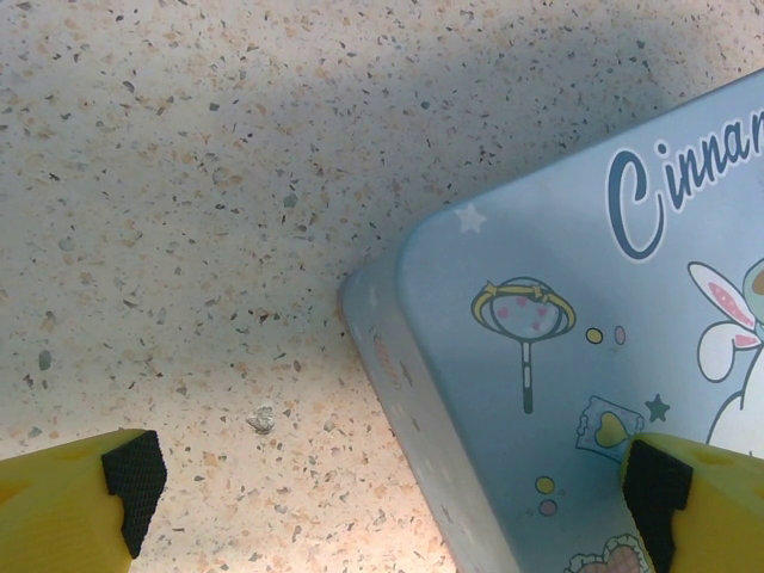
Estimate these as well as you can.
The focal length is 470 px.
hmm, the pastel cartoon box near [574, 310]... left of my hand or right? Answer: right
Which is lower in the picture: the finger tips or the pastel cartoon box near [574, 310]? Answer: the finger tips
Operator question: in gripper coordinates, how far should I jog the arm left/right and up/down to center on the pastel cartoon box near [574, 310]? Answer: 1.5 inches to the right, 1.0 inches up
